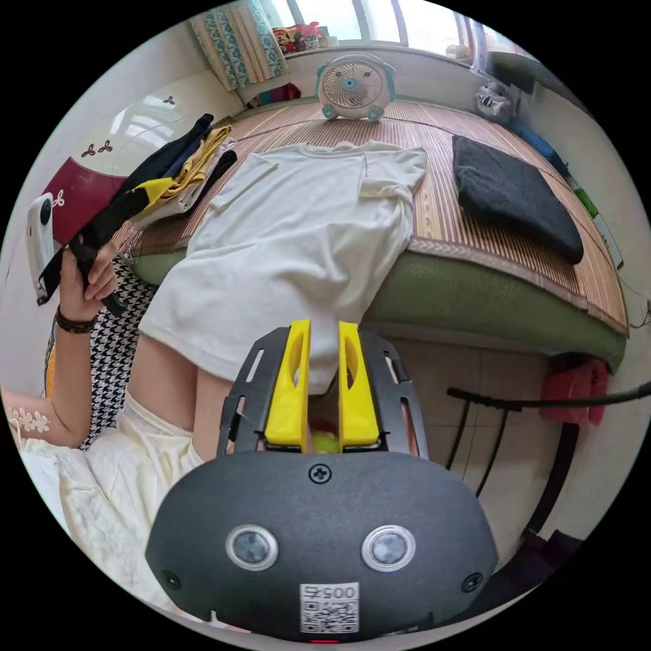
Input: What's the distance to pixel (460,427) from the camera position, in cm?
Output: Its depth is about 56.4cm.
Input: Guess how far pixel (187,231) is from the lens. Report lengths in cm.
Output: Maybe 36.4cm.
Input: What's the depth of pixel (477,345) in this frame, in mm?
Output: 607mm.
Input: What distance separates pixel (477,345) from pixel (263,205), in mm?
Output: Roughly 837mm.
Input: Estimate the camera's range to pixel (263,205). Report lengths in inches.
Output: 13.2in.
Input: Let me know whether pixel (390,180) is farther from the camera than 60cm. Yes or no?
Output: No.
